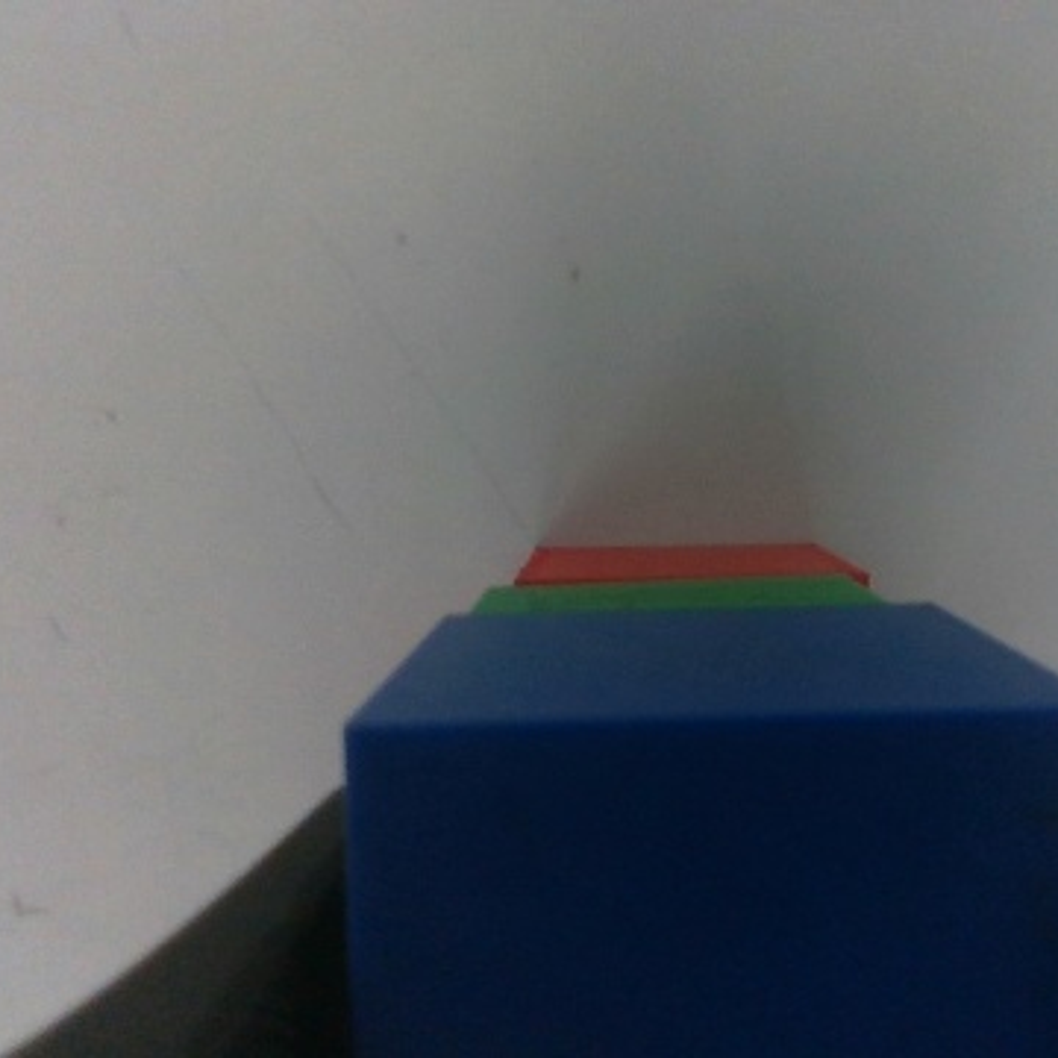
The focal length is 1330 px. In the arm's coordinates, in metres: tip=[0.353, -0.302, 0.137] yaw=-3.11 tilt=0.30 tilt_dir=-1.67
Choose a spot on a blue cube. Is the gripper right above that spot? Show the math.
Blue cube: at (733, 824)
Going straight down, the gripper lands at: (726, 855)
Gap right in the image ≈ -0.001 m
Gap up in the image ≈ 0.010 m
Image right, in the arm's axes = (cos(yaw), sin(yaw)) = (cos(-3.11), sin(-3.11)) = (-1.000, -0.032)
Image up, in the arm's axes = (-sin(yaw), cos(yaw)) = (0.032, -1.000)
Move = gap right * image right + gap up * image up = -0.001 * (-1.000, -0.032) + 0.010 * (0.032, -1.000) = (0.001, -0.010) m
Target = tip + move = (0.353, -0.302) + (0.001, -0.010) = (0.354, -0.312) m
Length of the move = sqrt(0.001^2 + (-0.010)^2) = 0.010 m
Lined up (within 0.02 m)? 0.010 < 0.02, so yes
